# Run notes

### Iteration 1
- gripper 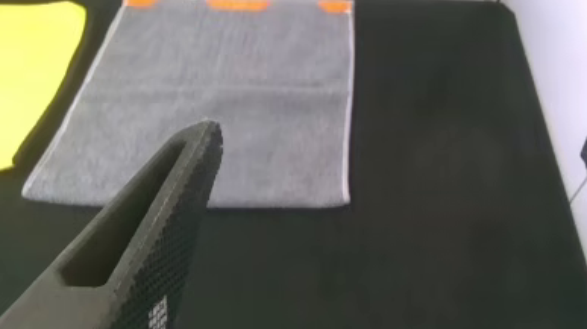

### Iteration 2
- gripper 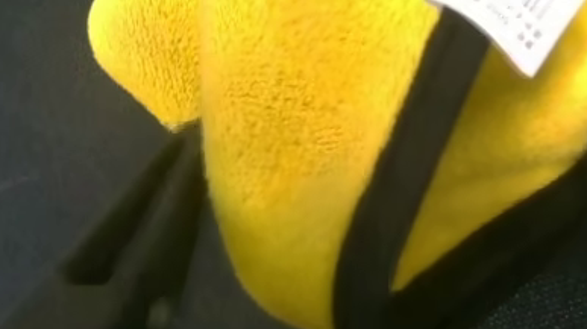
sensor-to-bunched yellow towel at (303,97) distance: 8.4 cm
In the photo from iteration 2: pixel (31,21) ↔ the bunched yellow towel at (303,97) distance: 17.2 cm
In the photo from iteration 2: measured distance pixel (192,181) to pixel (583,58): 8.9 cm
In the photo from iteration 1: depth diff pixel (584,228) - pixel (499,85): -14.4 cm
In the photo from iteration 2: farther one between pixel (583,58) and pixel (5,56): pixel (5,56)
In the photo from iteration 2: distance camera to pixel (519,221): 11.3 cm
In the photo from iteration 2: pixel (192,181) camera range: 10.1 cm
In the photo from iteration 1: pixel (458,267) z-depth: 45.1 cm
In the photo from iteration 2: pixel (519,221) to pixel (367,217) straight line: 4.6 cm
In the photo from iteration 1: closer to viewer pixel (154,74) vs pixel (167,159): pixel (167,159)
